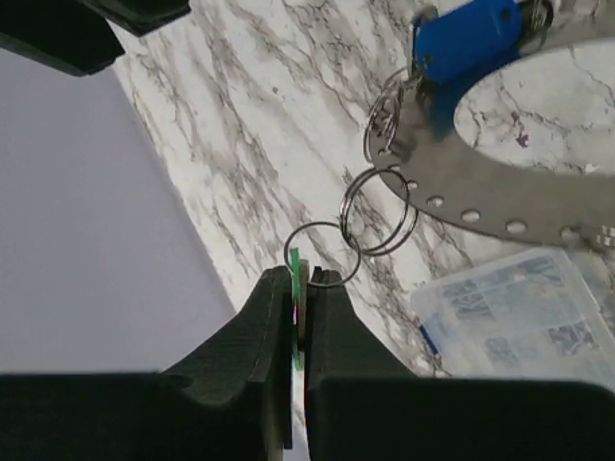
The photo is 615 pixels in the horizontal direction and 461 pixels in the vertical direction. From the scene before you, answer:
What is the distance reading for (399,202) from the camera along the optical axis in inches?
17.56

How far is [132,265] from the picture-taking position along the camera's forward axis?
0.70m

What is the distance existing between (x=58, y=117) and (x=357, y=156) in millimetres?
437

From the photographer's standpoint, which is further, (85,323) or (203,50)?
(85,323)

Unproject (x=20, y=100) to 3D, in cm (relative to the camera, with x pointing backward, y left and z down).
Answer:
(-66.6, 35.8, -16.4)

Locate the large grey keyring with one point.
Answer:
(568,203)

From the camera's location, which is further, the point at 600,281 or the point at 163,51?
the point at 163,51

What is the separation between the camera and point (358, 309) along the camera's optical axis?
1.794 feet

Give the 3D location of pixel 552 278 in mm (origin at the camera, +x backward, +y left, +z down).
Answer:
(-333, -158, 31)

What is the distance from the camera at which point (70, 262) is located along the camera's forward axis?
0.66 metres

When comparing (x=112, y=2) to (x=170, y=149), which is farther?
(x=170, y=149)

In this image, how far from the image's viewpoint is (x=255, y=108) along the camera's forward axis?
53.4 centimetres

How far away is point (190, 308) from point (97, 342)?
12.6 centimetres

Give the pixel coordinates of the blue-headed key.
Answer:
[467, 35]

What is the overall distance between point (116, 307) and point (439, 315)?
1.418ft

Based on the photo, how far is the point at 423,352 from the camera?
0.50 m

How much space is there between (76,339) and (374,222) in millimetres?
401

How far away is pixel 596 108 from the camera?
0.30m

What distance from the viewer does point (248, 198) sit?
0.61m
